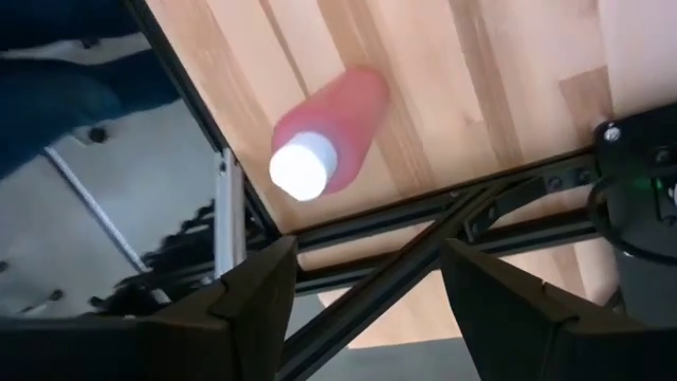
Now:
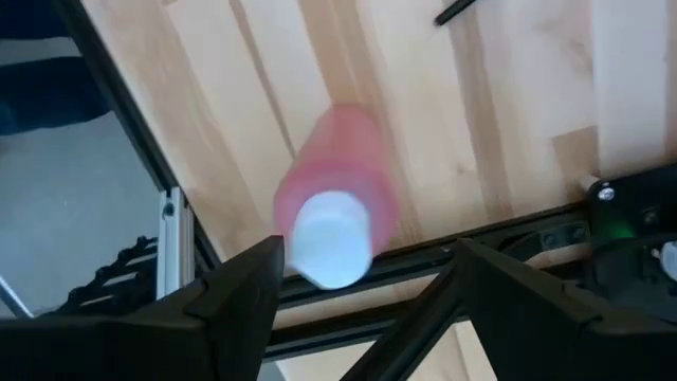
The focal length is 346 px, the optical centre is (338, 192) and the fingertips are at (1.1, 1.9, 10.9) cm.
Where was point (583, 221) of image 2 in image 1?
[590, 164]
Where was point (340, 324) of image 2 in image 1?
[355, 266]
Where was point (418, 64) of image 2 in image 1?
[417, 22]
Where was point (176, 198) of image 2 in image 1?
[227, 157]
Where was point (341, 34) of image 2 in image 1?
[346, 3]
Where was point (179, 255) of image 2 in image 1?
[230, 202]
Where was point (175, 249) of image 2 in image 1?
[228, 199]
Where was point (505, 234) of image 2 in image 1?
[509, 179]
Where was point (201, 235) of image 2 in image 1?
[249, 187]
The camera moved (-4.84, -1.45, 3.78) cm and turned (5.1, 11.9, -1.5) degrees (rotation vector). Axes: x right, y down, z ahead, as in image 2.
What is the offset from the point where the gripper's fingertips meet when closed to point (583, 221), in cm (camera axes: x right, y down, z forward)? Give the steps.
Match in image 1: (590, 164)
Lens distortion: small
Without the rotation = (590, 164) rotated by (-5.1, -11.9, 1.5) degrees = (493, 201)
Disparity in x = 493 − 583 = -90 px
Pixels from centre = 493 − 338 = 155 px
Depth = (focal length × move right − pixels from centre × move ahead) / disparity = (346 × (-4.84) − 155 × 3.78) / (-90) = (-1674.64 − 585.9) / (-90) = -2260.54 / (-90) = 25.1 cm
Right of the camera ≈ 18.0 cm
Down from the camera ≈ 2.1 cm
Offset = (right, down, depth) − fingertips = (18.0, 2.1, 25.1) − (1.1, 1.9, 10.9) = (16.9, 0.2, 14.2) cm
Between the fingers? no
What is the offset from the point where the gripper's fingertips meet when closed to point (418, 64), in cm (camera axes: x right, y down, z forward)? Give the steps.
Match in image 1: (417, 22)
Lens distortion: small
Without the rotation = (417, 22) rotated by (-5.1, -11.9, 1.5) degrees = (346, 64)
Disparity in x = 346 − 418 = -72 px
Pixels from centre = 346 − 338 = 8 px
Depth = (focal length × move right − pixels from centre × move ahead) / disparity = (346 × (-4.84) − 8 × 3.78) / (-72) = (-1674.64 − 30.24) / (-72) = -1704.88 / (-72) = 23.7 cm
Right of the camera = (x − centre x) × depth / focal length = (418 − 338) × 23.7 / 346 = 5.5 cm
Down from the camera = (y − centre y) × depth / focal length = (64 − 192) × 23.7 / 346 = -8.8 cm
Offset = (right, down, depth) − fingertips = (5.5, -8.8, 23.7) − (1.1, 1.9, 10.9) = (4.4, -10.7, 12.8) cm
Between the fingers? no
